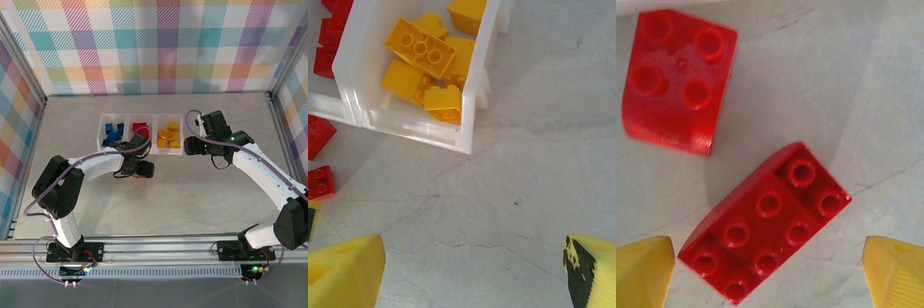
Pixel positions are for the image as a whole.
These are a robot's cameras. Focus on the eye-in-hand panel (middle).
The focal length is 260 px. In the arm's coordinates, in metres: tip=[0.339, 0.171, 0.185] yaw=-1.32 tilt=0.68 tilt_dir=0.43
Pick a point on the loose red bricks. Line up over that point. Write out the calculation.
Loose red bricks: at (312, 135)
Spot straight below the gripper: (497, 220)
Gap right in the picture ≈ -0.202 m
Gap up in the picture ≈ 0.092 m
Picture right, in the arm's axes = (cos(yaw), sin(yaw)) = (cos(-1.32), sin(-1.32)) = (0.248, -0.969)
Picture up, in the arm's axes = (-sin(yaw), cos(yaw)) = (0.969, 0.248)
Move = gap right × picture right + gap up × picture up = -0.202 × (0.248, -0.969) + 0.092 × (0.969, 0.248) = (0.039, 0.219) m
New position = tip + move = (0.339, 0.171) + (0.039, 0.219) = (0.378, 0.390) m
Distance to move = √(0.039² + 0.219²) = 0.222 m
Lined up to begin with (within 0.02 m)? 0.222 ≥ 0.02, so no
